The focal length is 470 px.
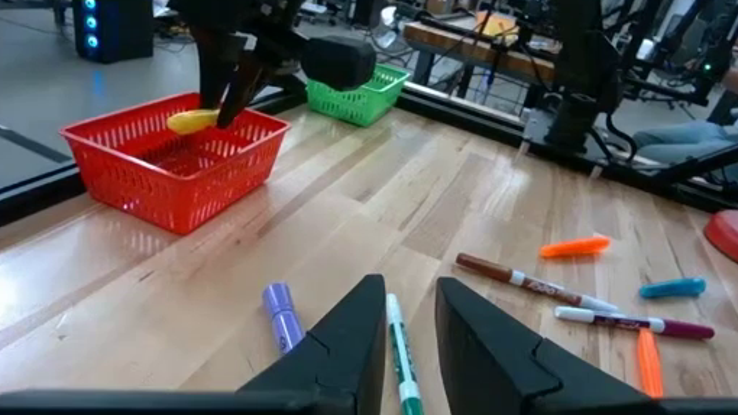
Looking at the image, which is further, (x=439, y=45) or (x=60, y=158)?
(x=60, y=158)

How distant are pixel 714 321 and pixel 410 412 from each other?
1.104ft

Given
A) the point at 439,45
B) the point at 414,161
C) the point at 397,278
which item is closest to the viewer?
the point at 397,278

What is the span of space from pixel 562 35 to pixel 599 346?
16.69 inches

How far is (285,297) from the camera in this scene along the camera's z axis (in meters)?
0.298

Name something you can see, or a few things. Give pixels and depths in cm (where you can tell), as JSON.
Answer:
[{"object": "red basket", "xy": [174, 165]}, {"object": "green marker", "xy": [407, 388], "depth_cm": 25.9}, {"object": "wooden table", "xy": [388, 203], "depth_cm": 47.5}, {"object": "yellow marker", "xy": [194, 120], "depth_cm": 37.5}, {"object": "purple marker", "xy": [284, 315], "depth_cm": 28.2}]

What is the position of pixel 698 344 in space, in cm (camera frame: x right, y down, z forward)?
(27.2, 11.3, 37.6)

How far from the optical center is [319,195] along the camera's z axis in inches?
17.94

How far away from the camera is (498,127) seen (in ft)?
2.474

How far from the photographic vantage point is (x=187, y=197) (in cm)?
33.2

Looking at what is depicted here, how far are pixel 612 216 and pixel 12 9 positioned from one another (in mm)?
4763

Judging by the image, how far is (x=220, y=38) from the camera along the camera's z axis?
0.344 metres

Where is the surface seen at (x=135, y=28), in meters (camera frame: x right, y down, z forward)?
(-1.725, -1.324, 3.504)

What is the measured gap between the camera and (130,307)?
0.926 ft

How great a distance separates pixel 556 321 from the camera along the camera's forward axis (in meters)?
0.358

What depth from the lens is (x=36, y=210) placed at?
13.61 inches

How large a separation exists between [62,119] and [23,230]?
103.39 inches

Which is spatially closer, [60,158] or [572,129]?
[572,129]
